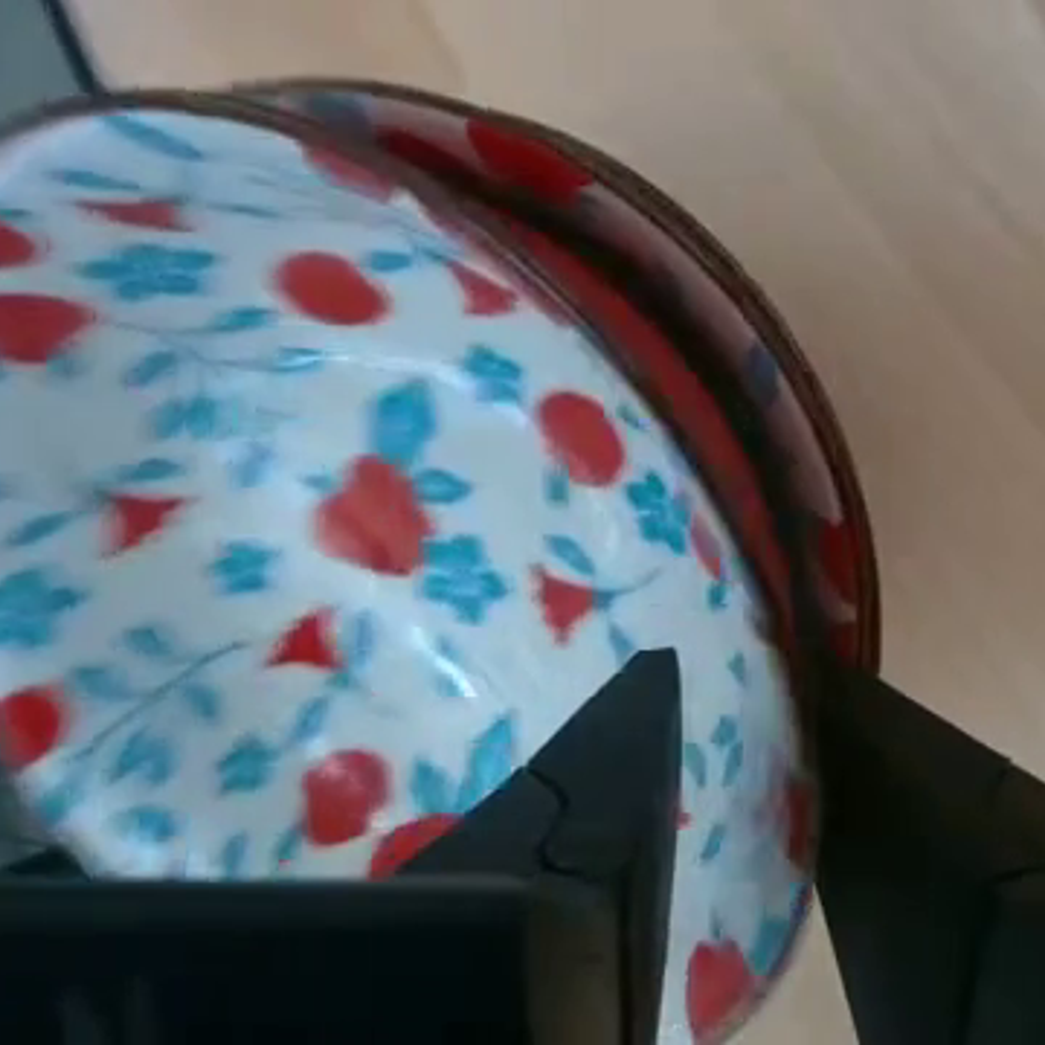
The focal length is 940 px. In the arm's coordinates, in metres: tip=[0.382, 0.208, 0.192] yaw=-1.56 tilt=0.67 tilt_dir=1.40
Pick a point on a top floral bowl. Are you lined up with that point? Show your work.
Top floral bowl: pixel (306, 521)
Going straight down, the gripper lands at: (922, 591)
Gap right in the image: about -0.073 m
Gap up in the image: about 0.013 m
Image right, in the arm's axes = (cos(yaw), sin(yaw)) = (cos(-1.56), sin(-1.56)) = (0.011, -1.000)
Image up, in the arm's axes = (-sin(yaw), cos(yaw)) = (1.000, 0.011)
Move = gap right * image right + gap up * image up = -0.073 * (0.011, -1.000) + 0.013 * (1.000, 0.011) = (0.012, 0.073) m
Goal = tip + move = (0.382, 0.208) + (0.012, 0.073) = (0.394, 0.281) m
Distance to move = sqrt(0.012^2 + 0.073^2) = 0.074 m
Lined up (within 0.02 m)? 0.074 >= 0.02, so no
